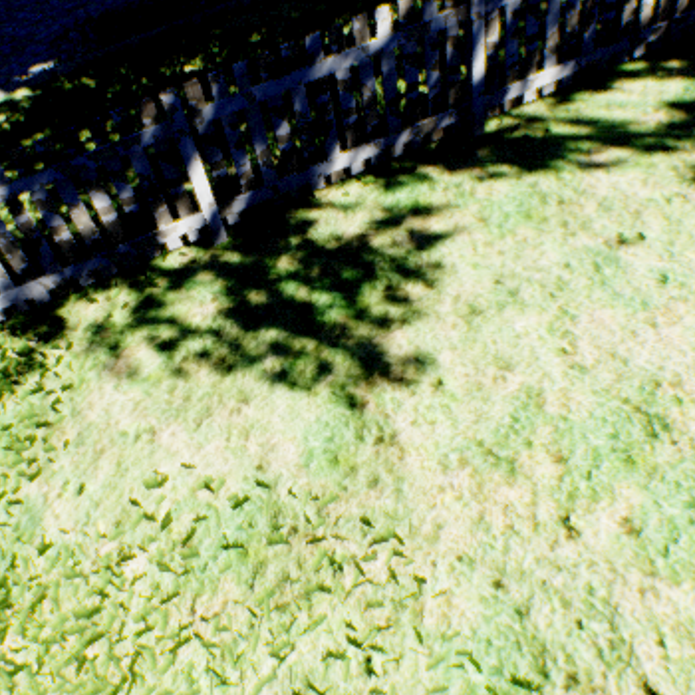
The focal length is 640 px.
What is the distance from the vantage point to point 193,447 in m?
3.81

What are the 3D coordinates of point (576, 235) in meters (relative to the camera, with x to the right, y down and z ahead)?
(1.57, -0.78, 4.65)

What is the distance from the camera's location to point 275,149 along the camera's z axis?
6289mm

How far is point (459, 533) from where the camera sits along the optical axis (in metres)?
3.21

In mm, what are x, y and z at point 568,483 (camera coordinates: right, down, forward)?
(1081, 679, 3327)

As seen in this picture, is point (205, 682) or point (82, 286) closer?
point (205, 682)

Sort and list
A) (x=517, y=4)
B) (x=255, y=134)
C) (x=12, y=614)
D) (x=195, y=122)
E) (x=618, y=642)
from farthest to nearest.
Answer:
(x=517, y=4), (x=255, y=134), (x=195, y=122), (x=12, y=614), (x=618, y=642)

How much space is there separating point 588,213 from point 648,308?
1.03 metres

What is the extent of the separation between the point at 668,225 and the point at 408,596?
124 inches

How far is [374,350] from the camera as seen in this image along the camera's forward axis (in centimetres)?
416

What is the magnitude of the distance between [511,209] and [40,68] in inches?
326

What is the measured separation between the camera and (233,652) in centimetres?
293

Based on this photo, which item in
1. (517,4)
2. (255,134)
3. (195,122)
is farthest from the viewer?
(517,4)

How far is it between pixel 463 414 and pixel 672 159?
288 cm

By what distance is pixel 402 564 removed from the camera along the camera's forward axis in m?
3.14

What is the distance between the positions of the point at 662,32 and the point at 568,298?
3.46 metres

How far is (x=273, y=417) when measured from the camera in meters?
3.89

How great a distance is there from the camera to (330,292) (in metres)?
4.62

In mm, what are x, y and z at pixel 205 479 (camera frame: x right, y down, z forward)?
(-826, 757, 3570)

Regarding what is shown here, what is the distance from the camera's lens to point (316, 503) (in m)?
3.43

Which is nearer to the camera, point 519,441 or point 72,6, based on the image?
point 519,441

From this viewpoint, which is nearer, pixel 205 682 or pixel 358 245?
pixel 205 682

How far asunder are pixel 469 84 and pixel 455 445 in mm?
3399
